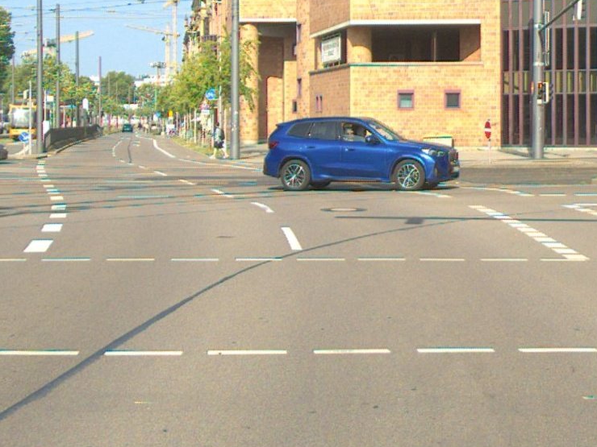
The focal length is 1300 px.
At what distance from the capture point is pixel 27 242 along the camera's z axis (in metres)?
17.1

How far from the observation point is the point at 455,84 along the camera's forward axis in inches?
2609

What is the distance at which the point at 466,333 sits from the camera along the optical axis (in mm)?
9455

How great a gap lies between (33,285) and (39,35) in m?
60.5

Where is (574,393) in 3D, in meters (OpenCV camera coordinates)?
(1.58, 0.93, 7.46)

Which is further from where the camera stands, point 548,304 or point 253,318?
point 548,304

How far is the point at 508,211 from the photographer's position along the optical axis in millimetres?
22081

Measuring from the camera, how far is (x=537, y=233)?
1821cm

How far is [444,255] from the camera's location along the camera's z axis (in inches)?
602

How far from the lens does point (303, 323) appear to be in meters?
10.0

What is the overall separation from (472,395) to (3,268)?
7791 millimetres

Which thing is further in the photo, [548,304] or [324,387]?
[548,304]

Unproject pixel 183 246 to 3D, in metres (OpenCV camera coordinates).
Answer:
(-1.40, 0.26, 16.24)

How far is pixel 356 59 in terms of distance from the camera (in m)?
68.3

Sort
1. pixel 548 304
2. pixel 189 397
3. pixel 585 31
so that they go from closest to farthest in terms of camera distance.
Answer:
pixel 189 397 < pixel 548 304 < pixel 585 31

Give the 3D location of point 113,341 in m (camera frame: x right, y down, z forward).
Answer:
(-1.27, 0.77, 9.20)

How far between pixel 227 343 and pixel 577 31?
189 ft

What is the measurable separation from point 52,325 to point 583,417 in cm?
451

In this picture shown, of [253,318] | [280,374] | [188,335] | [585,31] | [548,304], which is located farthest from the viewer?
[585,31]

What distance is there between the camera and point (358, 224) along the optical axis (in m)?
19.6

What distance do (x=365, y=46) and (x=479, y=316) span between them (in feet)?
193

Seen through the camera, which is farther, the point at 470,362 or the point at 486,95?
the point at 486,95

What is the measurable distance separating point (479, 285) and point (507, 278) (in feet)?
2.28
